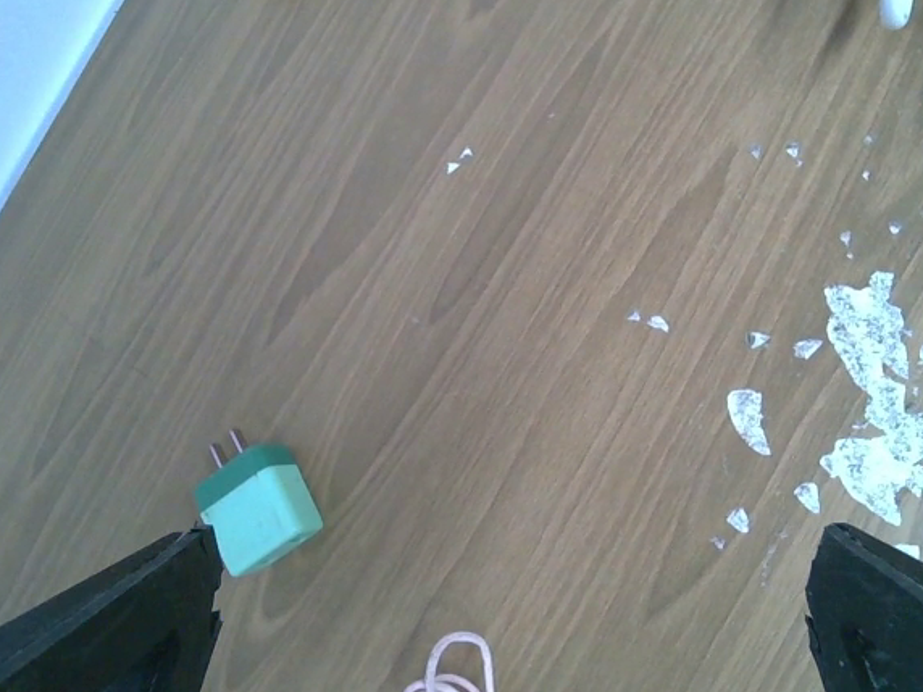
In reality, the green adapter at (258, 507) is 1.8 inches wide.
The distance from the camera to the table at (397, 271) is 11.9 inches.
From the lens, the green adapter at (258, 507) is about 10.7 inches away.
